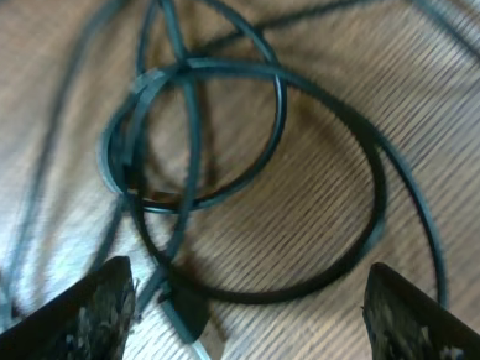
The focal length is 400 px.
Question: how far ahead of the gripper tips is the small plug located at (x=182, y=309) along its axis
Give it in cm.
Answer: 2.0 cm

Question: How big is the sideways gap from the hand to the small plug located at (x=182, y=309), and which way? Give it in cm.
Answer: Left by 2.2 cm

